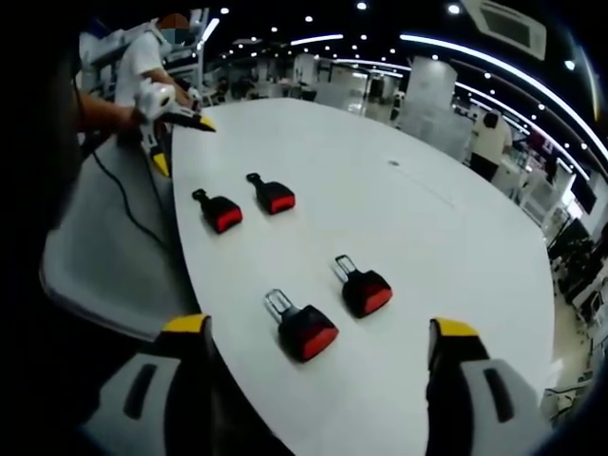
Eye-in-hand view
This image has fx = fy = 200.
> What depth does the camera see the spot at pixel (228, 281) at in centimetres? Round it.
24 cm
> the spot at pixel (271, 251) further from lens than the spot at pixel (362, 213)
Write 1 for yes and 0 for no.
0
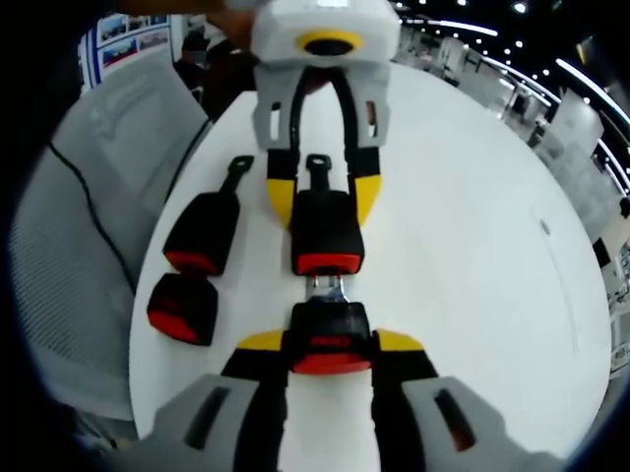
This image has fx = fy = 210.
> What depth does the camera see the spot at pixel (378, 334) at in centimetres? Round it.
10 cm
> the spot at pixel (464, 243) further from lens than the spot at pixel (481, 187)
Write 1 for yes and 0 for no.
0
